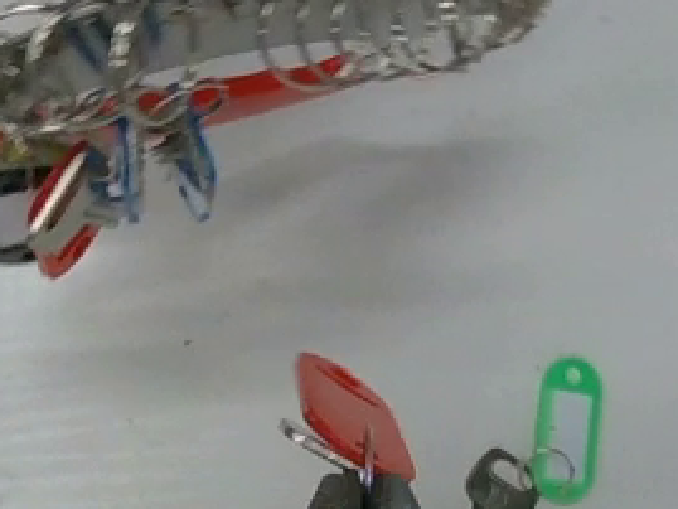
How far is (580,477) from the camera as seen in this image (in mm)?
319

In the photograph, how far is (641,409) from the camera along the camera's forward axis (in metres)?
0.328

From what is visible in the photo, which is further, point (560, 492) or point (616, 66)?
point (616, 66)

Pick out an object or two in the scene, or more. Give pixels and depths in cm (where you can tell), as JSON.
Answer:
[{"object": "red-tagged key", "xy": [339, 404]}, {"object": "keyring", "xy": [356, 28]}, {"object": "green-tagged key", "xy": [568, 434], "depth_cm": 32.1}]

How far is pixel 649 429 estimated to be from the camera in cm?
32.8

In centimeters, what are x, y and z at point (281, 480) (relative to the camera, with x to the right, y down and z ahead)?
(-1.8, 7.0, 30.2)

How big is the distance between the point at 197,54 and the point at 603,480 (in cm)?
21.3

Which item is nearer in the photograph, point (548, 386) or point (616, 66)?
point (548, 386)

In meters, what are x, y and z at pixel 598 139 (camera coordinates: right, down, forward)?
(0.090, -0.039, 0.344)

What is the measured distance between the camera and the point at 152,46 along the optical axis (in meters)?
0.173

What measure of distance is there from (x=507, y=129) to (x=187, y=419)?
0.143 metres

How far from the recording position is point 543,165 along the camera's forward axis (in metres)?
0.338

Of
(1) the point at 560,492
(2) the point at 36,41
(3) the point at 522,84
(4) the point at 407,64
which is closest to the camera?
(2) the point at 36,41

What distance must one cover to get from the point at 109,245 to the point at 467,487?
0.136 metres

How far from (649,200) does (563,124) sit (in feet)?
0.131

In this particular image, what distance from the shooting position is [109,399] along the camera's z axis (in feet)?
0.974

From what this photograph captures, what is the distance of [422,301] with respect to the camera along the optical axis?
321 mm

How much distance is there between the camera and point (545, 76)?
34.4 cm
